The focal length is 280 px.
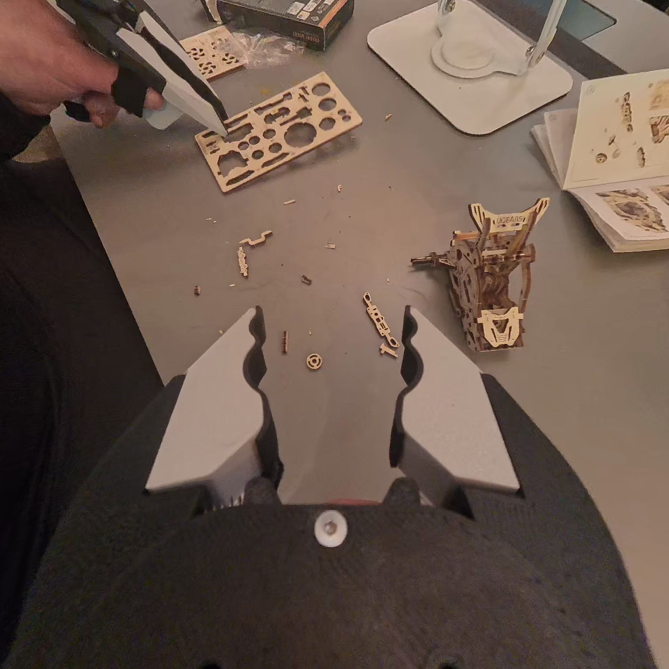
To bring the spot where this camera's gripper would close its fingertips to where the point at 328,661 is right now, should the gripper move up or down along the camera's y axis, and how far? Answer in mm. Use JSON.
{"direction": "down", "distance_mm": 57}

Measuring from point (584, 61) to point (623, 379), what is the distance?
40.3cm

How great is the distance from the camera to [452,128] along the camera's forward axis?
1.044 feet

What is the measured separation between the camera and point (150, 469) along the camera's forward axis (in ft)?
0.204

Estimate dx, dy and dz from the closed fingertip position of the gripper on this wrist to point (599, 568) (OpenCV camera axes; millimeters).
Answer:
(45, 55, -104)

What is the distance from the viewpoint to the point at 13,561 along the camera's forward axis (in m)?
0.198

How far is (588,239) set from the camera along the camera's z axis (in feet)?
0.880

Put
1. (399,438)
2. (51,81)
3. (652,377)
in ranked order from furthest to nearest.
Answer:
(51,81) → (652,377) → (399,438)

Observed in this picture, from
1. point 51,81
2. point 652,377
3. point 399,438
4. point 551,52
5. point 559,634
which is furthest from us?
point 551,52

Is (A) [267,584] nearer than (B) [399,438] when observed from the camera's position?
Yes

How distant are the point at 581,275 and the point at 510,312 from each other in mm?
105

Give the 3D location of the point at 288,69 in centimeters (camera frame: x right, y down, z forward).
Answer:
(-5.8, -33.6, 35.6)

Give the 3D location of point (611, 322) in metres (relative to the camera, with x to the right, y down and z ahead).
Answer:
(0.238, -0.011, 0.241)

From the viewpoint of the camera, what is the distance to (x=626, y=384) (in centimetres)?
22.4

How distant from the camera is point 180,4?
403mm

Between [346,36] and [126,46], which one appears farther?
[346,36]

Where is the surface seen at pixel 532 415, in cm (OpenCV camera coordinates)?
(15.4, 6.3, 21.9)

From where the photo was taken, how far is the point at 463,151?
1.008ft

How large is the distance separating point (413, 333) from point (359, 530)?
3.00 inches

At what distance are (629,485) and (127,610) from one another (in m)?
0.298

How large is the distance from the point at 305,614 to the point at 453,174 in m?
0.356

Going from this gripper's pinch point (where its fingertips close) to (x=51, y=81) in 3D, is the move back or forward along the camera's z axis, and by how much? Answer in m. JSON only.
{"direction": "forward", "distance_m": 0.094}

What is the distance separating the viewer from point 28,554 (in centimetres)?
20.2

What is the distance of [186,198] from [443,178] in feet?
0.885

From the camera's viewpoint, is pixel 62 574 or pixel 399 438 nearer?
pixel 62 574

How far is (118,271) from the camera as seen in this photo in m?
0.266

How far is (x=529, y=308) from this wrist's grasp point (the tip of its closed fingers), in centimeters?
19.6
